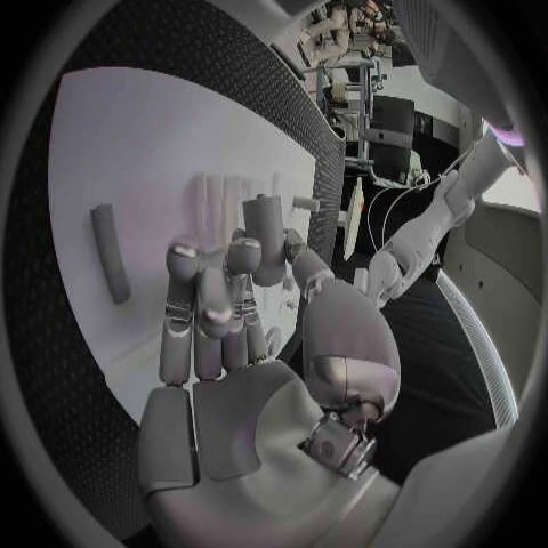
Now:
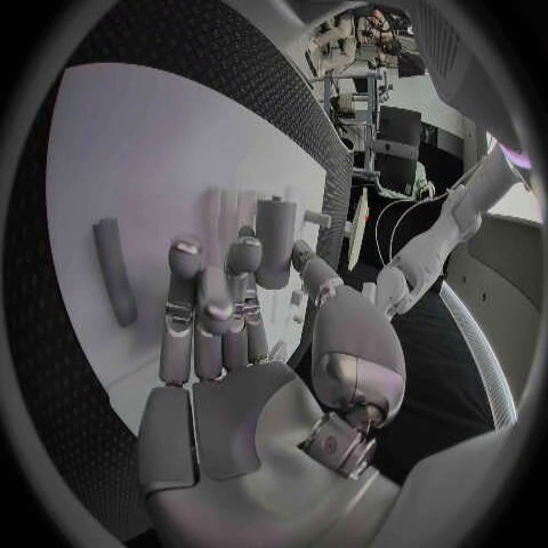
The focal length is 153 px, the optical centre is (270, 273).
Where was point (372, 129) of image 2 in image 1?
[366, 118]
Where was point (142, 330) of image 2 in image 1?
[137, 311]
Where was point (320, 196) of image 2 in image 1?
[310, 184]
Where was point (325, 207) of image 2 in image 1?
[316, 194]
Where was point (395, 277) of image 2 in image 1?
[387, 263]
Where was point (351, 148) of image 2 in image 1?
[342, 137]
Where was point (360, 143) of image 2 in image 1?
[354, 132]
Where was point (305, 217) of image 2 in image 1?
[294, 203]
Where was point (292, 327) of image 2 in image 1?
[286, 313]
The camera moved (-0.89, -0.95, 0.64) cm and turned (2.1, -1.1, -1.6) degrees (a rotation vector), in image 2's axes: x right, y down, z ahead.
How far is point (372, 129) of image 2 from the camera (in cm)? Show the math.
In image 1: (366, 118)
Lens distortion: too large to triangulate
Depth by eye ≈ 77.0 cm
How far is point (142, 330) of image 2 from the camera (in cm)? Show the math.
In image 1: (137, 311)
Lens distortion: too large to triangulate
Depth by eye ≈ 8.7 cm
